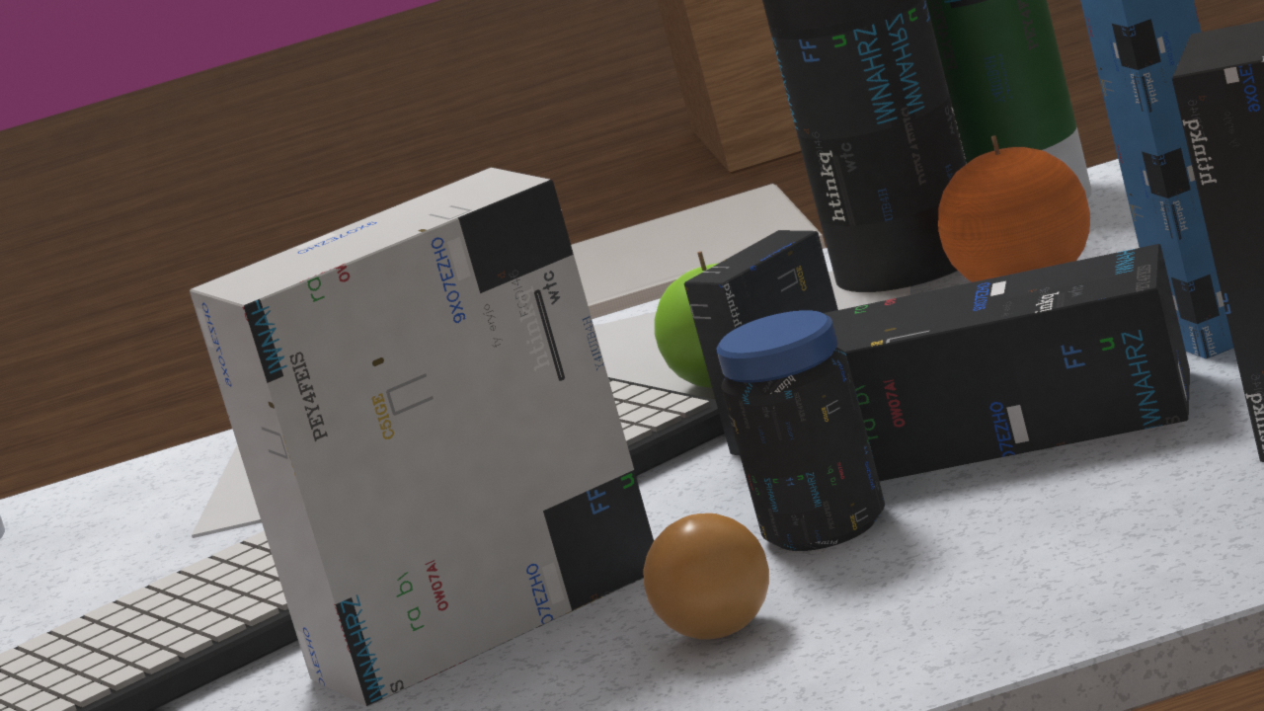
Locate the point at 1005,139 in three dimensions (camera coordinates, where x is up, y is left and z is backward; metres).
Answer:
(0.123, -0.212, -2.245)

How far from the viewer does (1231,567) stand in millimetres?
1703

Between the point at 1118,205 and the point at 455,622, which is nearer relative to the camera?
the point at 455,622

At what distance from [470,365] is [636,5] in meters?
4.429

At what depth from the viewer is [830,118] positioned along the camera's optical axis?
85.73 inches

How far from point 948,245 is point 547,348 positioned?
366 millimetres

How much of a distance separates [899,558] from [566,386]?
0.175 m

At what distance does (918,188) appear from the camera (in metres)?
2.185

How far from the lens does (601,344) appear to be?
7.386 ft

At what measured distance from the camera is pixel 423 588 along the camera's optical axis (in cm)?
182.1

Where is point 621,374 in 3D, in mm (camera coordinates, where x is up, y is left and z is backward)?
(-11, 6, -2187)

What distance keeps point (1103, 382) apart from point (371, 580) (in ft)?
1.195

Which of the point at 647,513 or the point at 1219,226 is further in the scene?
the point at 647,513

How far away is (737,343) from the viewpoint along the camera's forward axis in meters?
1.845

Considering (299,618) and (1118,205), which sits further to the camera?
(1118,205)

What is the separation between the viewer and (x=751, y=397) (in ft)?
6.006

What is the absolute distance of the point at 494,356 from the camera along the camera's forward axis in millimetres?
1823
